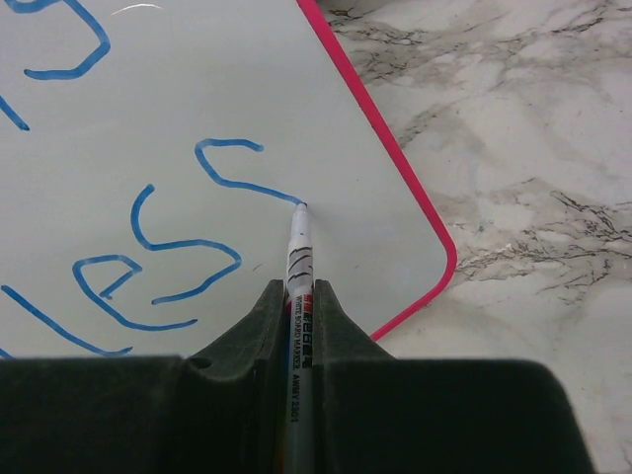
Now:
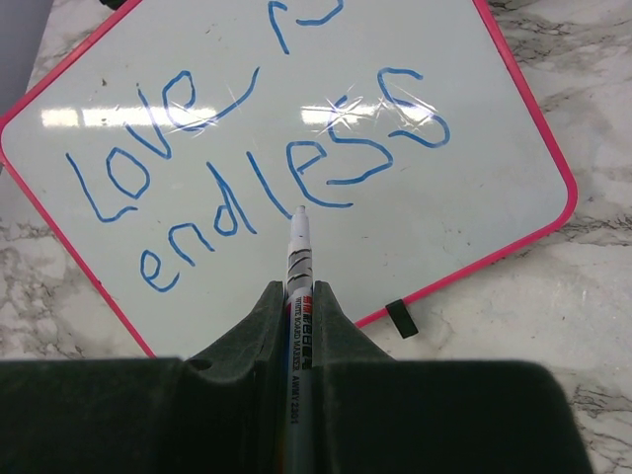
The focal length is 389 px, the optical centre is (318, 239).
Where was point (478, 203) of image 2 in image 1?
[366, 270]
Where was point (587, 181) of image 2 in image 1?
[473, 208]
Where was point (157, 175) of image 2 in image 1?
out of view
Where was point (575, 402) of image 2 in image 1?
hidden
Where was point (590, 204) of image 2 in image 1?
[481, 235]
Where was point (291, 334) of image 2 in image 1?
on the gripper
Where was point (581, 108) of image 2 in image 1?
[450, 126]
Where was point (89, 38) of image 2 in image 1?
out of view
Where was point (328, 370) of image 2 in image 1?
on the gripper
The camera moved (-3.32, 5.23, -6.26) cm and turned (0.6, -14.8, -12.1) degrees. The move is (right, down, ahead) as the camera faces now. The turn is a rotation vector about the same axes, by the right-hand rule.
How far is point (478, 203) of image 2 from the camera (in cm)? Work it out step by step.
Match in image 1: (366, 270)
Lens distortion: small
With the camera's turn undone = (366, 270) rotated by (-0.6, 14.8, 12.1) degrees = (464, 297)
Parallax in y = 297 - 203 = 94 px
Pixels from centre = 297 - 239 = 58 px
Depth = (focal length * move down - pixels from centre * move ahead) / parallax = (389 * 5.23 - 58 * (-6.26)) / 94 = (2034.47 - (-363.08)) / 94 = 2397.55 / 94 = 25.5 cm
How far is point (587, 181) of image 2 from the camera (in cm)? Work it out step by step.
Match in image 1: (473, 208)
Lens distortion: small
With the camera's turn undone = (473, 208) rotated by (-0.6, 14.8, 12.1) degrees = (609, 258)
Parallax in y = 258 - 181 = 77 px
Pixels from centre = 258 - 239 = 19 px
Depth = (focal length * move down - pixels from centre * move ahead) / parallax = (389 * 5.23 - 19 * (-6.26)) / 77 = (2034.47 - (-118.94)) / 77 = 2153.41 / 77 = 28.0 cm
